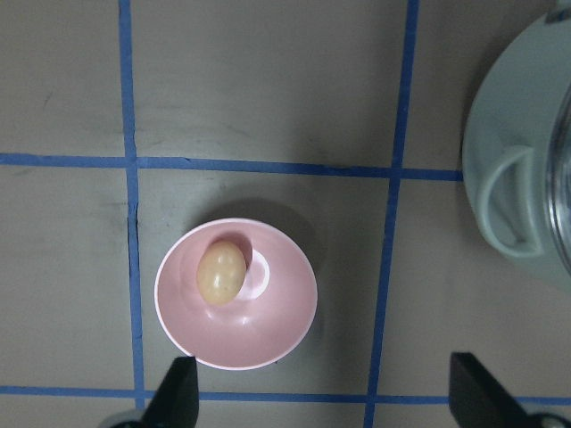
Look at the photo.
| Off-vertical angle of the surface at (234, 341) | 25 deg |
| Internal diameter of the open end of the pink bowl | 5.0 inches |
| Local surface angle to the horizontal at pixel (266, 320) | 52 deg |
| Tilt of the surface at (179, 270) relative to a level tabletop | 61 deg |
